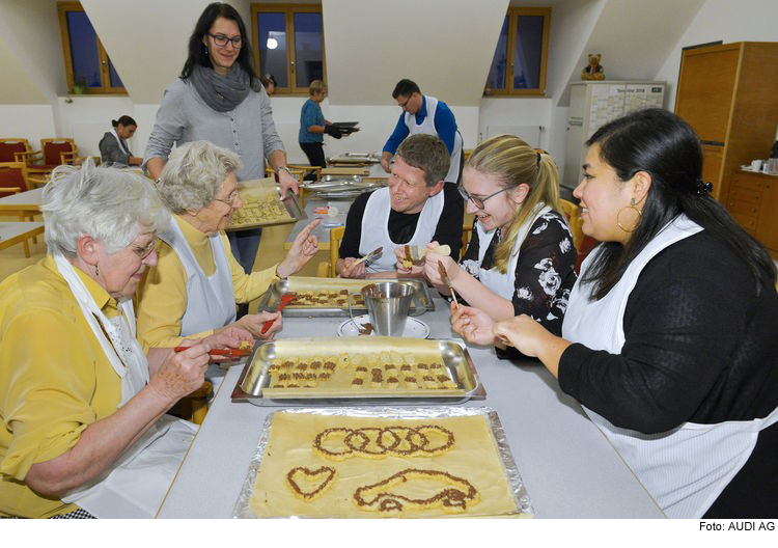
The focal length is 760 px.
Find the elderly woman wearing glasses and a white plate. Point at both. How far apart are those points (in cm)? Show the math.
Elderly woman wearing glasses: at (206, 253), depth ≈ 219.7 cm
White plate: at (365, 319), depth ≈ 202.8 cm
Offset in the image plane ≈ 49.7 cm
Depth offset = 219.7 − 202.8 = 16.9 cm
Distance = √(offset in the image plane² + depth offset²) = √(49.7² + 16.9²) = 52.5 cm
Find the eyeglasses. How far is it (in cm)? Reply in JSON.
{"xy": [478, 200], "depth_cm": 209.3}
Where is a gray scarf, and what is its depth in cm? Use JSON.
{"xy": [221, 86], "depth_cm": 282.3}
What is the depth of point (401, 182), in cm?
254.0
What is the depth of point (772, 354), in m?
1.49
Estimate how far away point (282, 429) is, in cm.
149.3
